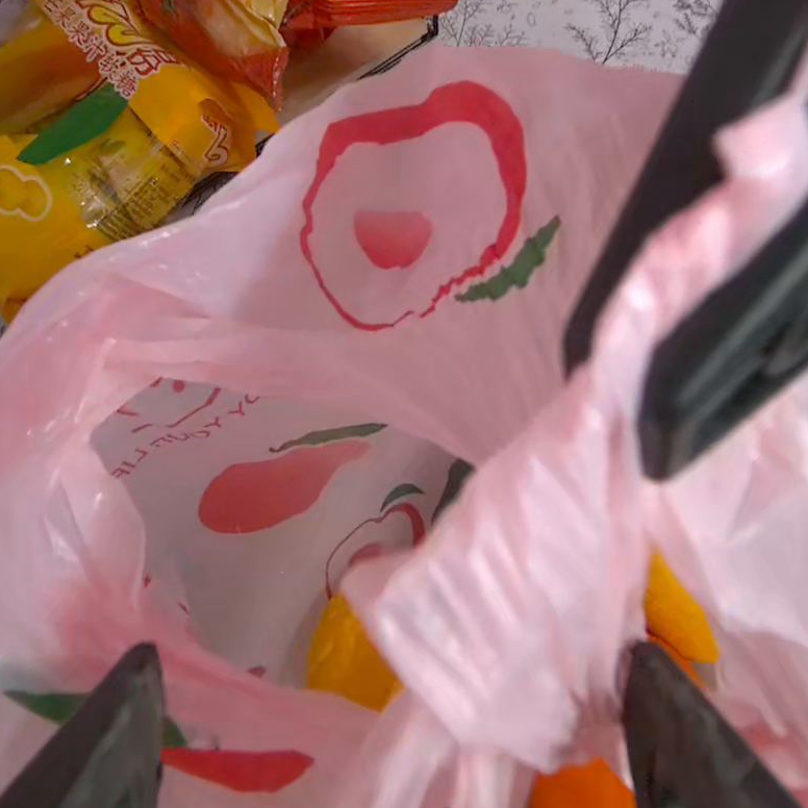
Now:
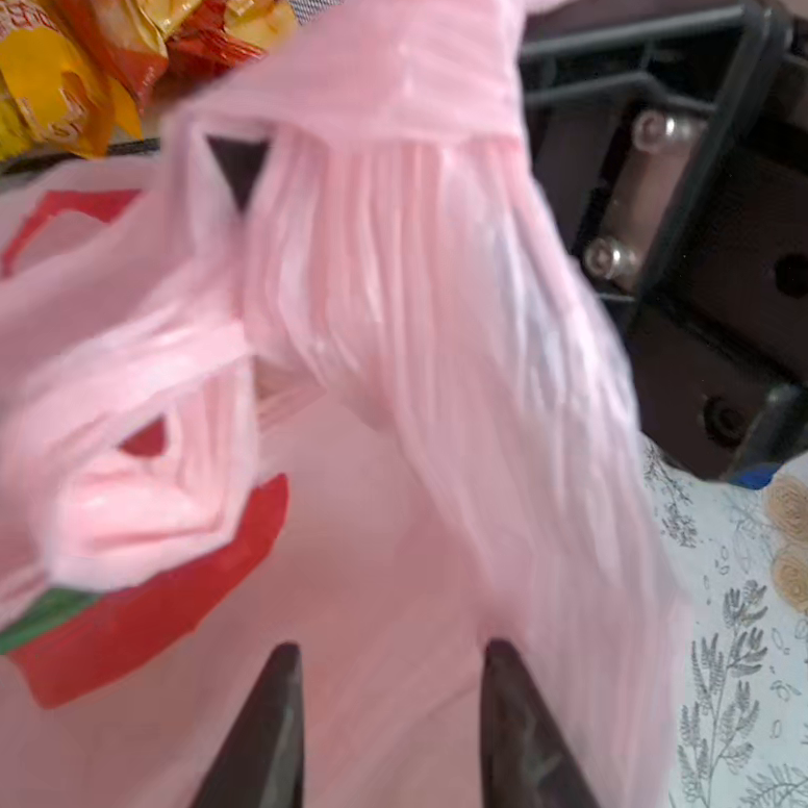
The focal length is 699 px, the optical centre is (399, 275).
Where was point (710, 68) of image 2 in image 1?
moved
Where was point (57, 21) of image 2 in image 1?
[175, 52]
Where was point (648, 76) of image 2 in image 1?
moved
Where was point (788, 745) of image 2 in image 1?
out of view
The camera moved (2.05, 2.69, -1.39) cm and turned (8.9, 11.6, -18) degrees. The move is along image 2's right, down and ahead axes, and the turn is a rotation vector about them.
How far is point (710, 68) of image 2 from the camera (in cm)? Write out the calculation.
Match in image 1: it moved, so can't triangulate
Depth ≈ 10.3 cm
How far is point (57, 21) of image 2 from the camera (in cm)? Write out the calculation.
Match in image 1: (175, 52)
Lens distortion: small, but non-square pixels can throw off triangulation
Depth ≈ 35.7 cm
